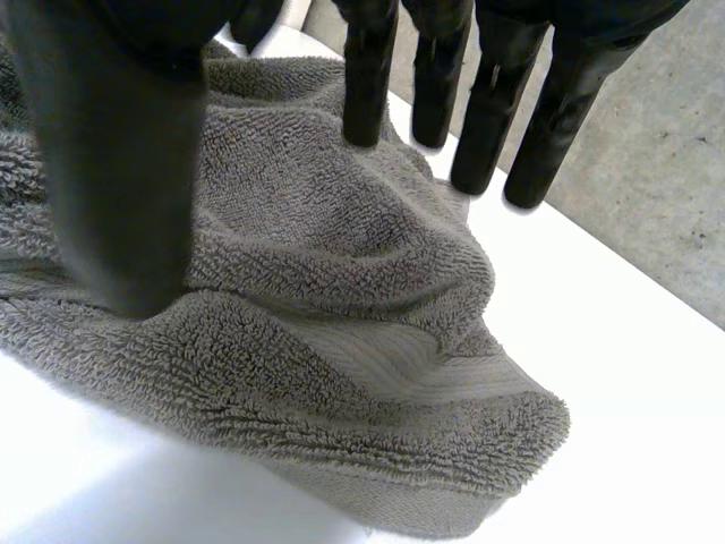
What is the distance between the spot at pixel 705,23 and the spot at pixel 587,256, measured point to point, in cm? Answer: approx. 30.4 centimetres
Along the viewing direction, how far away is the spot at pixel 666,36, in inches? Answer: approx. 21.4 inches
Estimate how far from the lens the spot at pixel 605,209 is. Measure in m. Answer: approx. 0.615 metres
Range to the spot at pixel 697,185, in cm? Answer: approx. 54.7 centimetres
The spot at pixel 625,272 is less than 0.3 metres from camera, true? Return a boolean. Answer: false
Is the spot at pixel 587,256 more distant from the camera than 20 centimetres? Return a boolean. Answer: true
